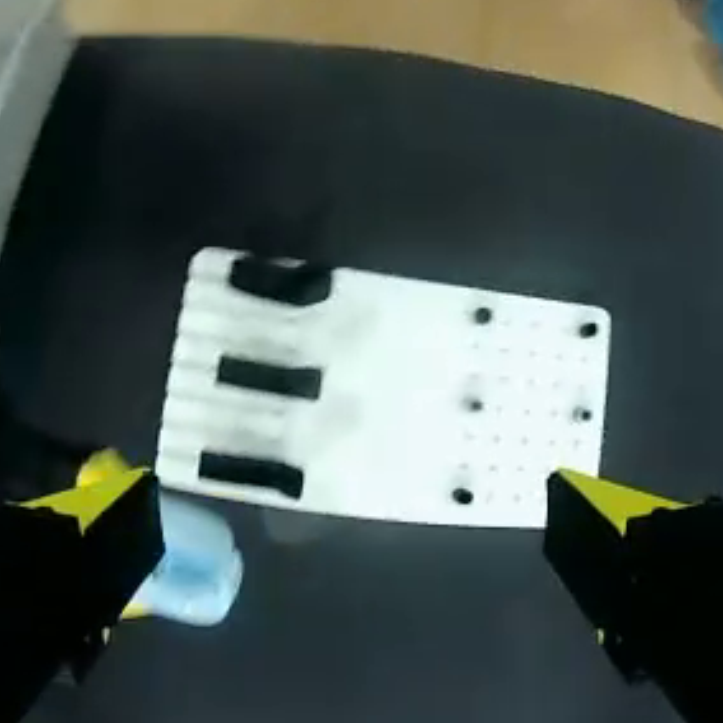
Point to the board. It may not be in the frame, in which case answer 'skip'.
(434,413)

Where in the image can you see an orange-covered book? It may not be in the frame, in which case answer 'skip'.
skip

